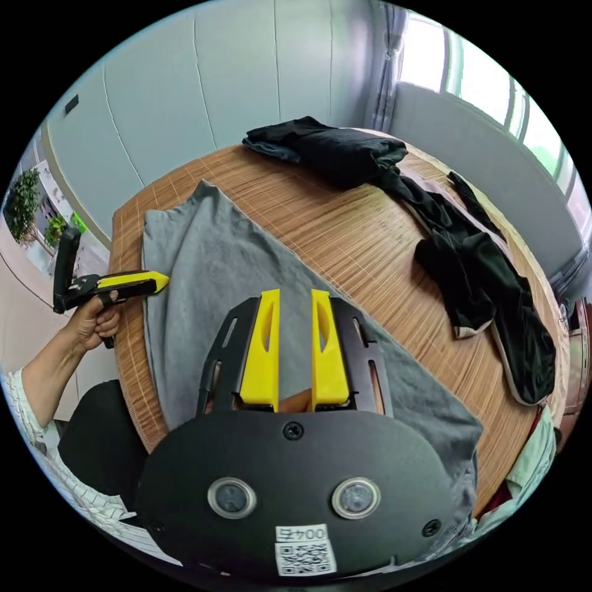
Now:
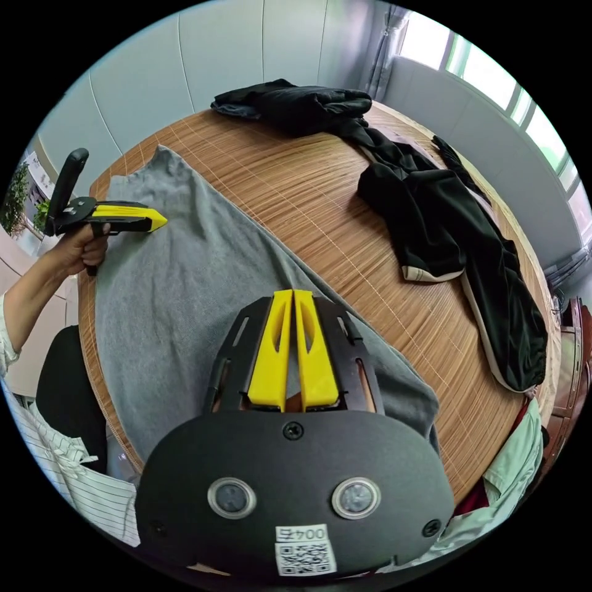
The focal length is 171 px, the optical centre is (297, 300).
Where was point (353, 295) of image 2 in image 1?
[426, 358]
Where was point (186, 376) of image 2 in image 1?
hidden
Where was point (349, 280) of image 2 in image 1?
[422, 346]
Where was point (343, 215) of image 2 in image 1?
[410, 283]
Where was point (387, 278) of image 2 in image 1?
[445, 338]
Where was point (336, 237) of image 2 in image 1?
[409, 307]
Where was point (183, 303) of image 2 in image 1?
[289, 384]
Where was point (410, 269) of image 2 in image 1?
[461, 329]
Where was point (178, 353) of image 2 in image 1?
hidden
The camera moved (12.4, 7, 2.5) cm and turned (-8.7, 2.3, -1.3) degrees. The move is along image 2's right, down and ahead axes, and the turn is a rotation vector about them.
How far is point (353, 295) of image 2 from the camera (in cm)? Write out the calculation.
Match in image 1: (426, 358)
Lens distortion: too large to triangulate
Depth by eye ~ 22.0 cm
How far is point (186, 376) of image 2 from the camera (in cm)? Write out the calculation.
Match in image 1: hidden, so can't triangulate
Depth by eye ~ 16.4 cm
